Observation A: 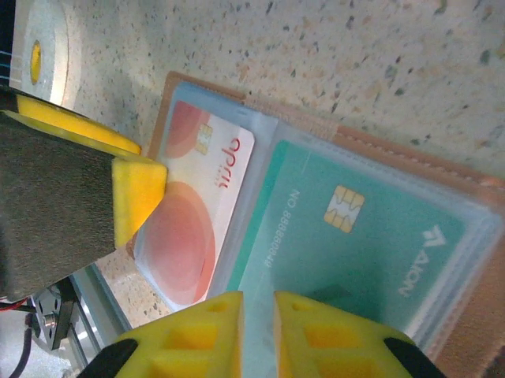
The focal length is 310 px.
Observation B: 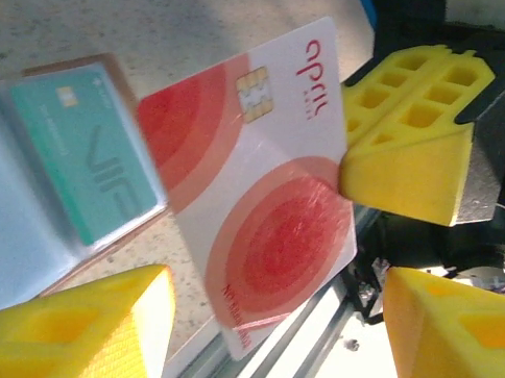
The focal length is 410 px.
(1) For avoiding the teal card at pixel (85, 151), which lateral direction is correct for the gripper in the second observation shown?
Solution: right
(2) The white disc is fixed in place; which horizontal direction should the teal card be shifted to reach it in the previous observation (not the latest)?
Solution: left
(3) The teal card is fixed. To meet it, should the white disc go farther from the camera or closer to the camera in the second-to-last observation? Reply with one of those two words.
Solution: closer
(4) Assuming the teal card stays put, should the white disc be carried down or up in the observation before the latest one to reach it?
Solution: down
